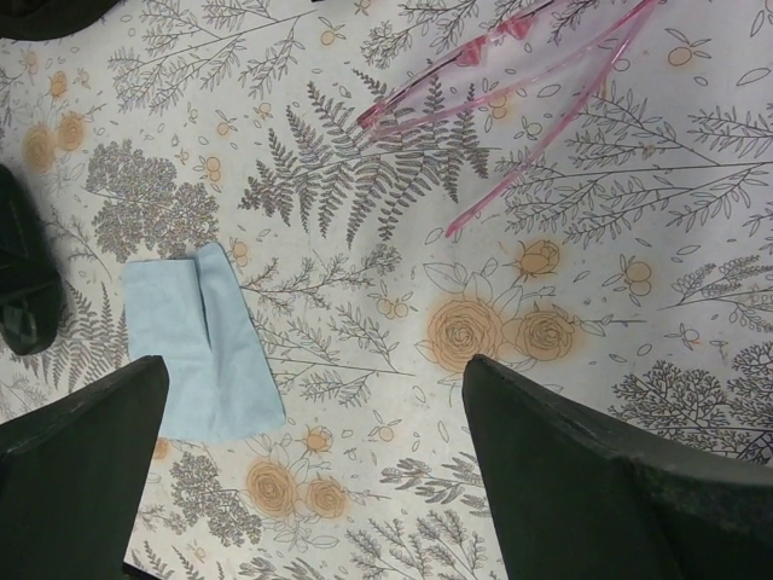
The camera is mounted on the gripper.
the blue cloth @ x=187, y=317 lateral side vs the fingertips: left
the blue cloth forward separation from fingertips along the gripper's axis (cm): 14.4
